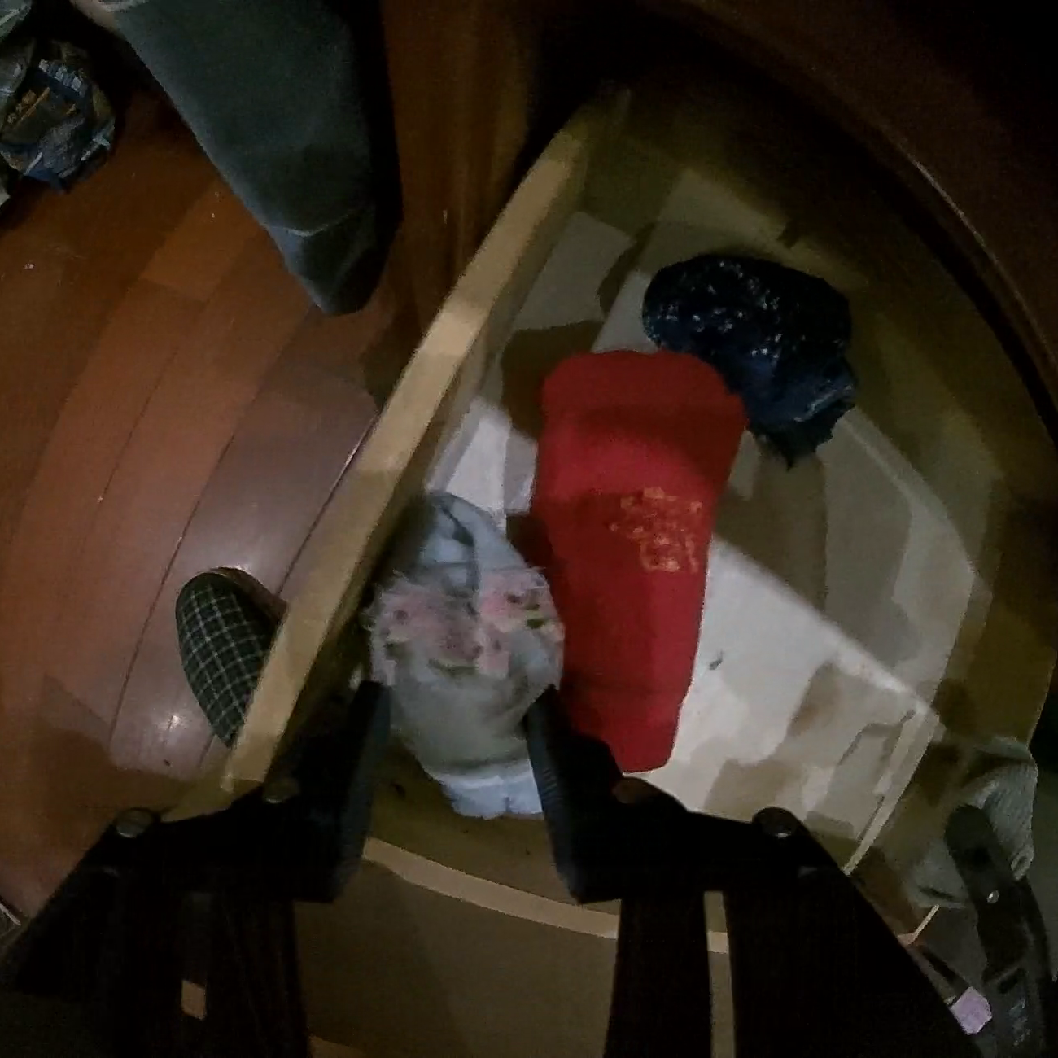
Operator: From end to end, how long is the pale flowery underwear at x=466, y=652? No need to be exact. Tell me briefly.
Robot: About 8 cm.
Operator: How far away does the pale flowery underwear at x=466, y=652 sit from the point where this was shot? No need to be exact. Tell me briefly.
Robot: Somewhere near 11 cm.
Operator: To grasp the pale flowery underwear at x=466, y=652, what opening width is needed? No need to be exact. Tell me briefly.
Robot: Something like 5 cm.
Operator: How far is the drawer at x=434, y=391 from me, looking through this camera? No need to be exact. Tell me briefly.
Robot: Somewhere near 10 cm.
